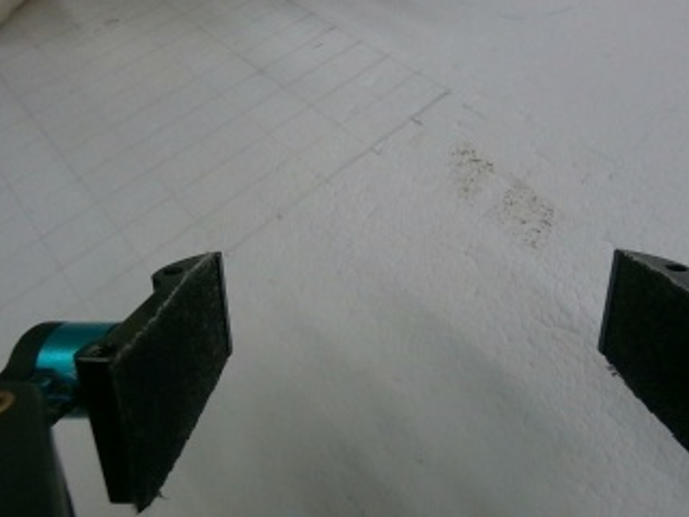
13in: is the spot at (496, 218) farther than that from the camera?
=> No.
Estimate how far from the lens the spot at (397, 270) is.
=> Approximately 156mm.
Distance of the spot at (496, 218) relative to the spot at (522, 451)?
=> Approximately 77mm.
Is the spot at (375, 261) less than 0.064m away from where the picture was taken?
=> No.
